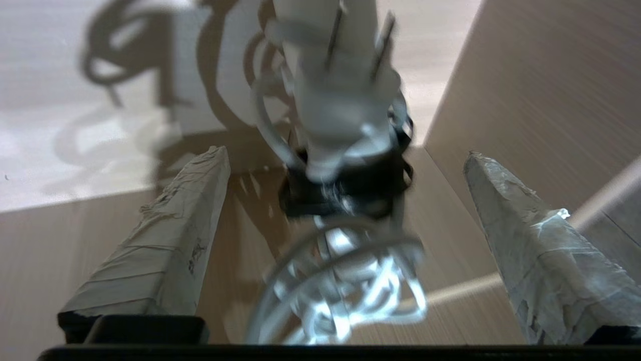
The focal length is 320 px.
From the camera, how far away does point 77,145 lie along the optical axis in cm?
47.6

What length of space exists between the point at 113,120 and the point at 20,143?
126mm

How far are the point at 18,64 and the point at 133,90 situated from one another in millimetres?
120

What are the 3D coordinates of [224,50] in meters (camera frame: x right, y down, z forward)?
(-0.135, -0.178, 0.443)

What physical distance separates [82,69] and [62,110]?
72mm

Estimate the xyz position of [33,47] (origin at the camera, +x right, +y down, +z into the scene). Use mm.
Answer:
(-339, -155, 377)

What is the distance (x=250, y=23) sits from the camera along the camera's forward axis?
42.8cm

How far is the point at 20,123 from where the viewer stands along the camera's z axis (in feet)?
1.416

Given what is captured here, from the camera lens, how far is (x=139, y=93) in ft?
1.475

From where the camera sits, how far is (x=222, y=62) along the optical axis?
1.486 ft

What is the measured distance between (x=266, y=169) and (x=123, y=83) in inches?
10.47

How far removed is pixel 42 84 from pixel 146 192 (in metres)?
0.218

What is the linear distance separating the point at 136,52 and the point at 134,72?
30mm

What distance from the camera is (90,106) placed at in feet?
1.455

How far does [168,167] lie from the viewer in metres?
0.550

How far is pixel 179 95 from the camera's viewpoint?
46.8cm

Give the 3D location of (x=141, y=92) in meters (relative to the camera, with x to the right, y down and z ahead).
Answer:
(-0.252, -0.124, 0.449)

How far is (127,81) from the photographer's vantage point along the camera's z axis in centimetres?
43.4
